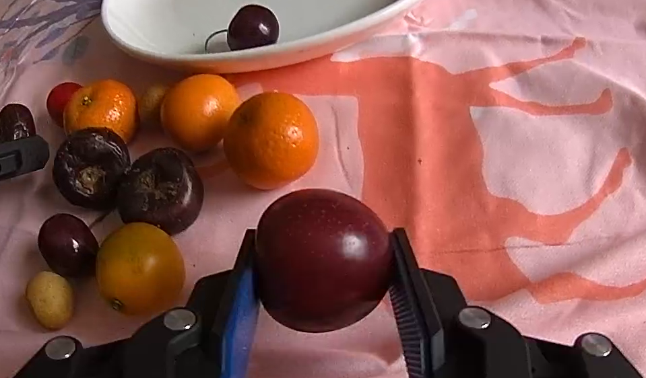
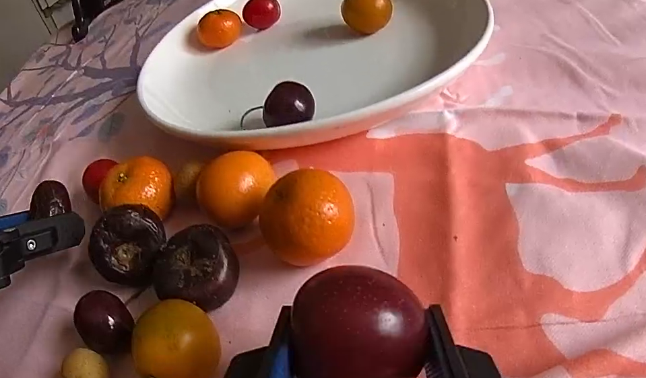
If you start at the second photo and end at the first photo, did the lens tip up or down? down
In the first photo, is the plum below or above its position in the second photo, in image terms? above
